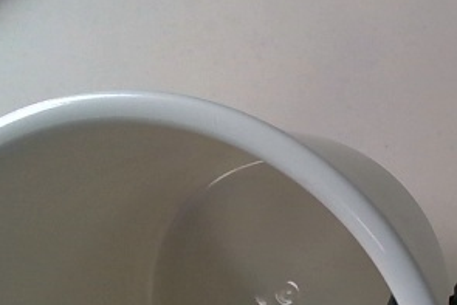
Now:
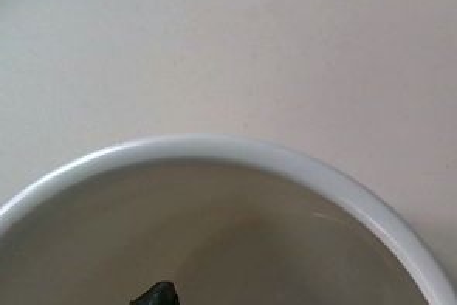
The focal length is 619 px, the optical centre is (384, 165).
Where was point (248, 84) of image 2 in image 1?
[210, 86]
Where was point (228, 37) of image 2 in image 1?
[191, 48]
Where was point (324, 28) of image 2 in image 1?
[274, 35]
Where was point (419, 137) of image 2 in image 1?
[359, 122]
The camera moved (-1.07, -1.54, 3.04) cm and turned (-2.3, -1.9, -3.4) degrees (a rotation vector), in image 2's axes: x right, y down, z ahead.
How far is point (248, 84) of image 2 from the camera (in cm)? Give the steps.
Match in image 1: (210, 86)
Lens distortion: small
With the camera's turn undone = (210, 86) rotated by (2.3, 1.9, 3.4) degrees = (237, 52)
Disparity in y = 52 - 84 = -32 px
Pixels from centre = 52 - 165 = -113 px
Depth = (focal length * move down - pixels from centre * move ahead) / disparity = (619 * (-1.54) - (-113) * 3.04) / (-32) = (-953.26 - (-343.52)) / (-32) = -609.74 / (-32) = 19.1 cm
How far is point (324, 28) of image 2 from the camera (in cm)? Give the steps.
Match in image 1: (274, 35)
Lens distortion: small
With the camera's turn undone = (274, 35) rotated by (2.3, 1.9, 3.4) degrees = (303, 4)
Disparity in y = 4 - 28 = -24 px
Pixels from centre = 4 - 165 = -161 px
Depth = (focal length * move down - pixels from centre * move ahead) / disparity = (619 * (-1.54) - (-161) * 3.04) / (-24) = (-953.26 - (-489.44)) / (-24) = -463.82 / (-24) = 19.3 cm
